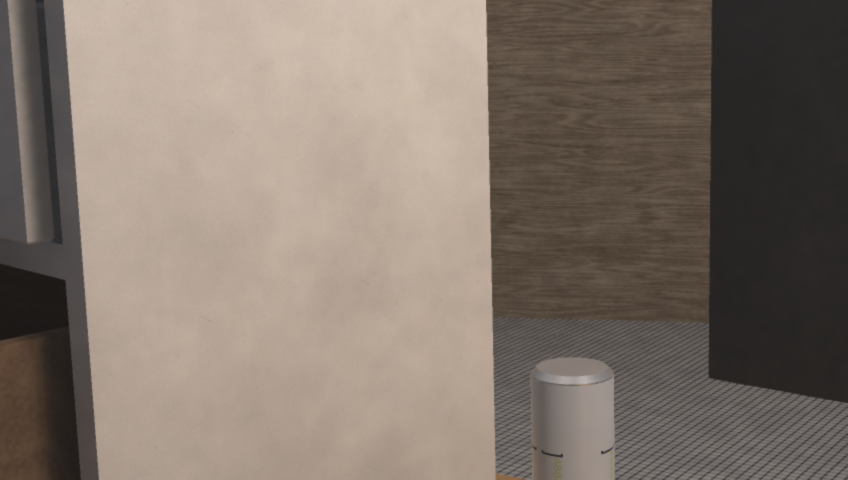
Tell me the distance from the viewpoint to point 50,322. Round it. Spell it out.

Eighty centimetres

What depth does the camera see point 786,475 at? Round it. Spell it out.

Two hundred eighty-one centimetres

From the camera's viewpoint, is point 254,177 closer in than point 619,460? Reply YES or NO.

YES

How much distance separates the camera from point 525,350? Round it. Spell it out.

Three hundred eighty-two centimetres

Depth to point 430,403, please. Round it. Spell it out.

Seventy centimetres

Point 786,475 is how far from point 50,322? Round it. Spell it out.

Two hundred twenty-seven centimetres

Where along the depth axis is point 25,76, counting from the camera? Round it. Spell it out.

Fifty-five centimetres

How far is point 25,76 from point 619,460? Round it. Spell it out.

Two hundred fifty-one centimetres

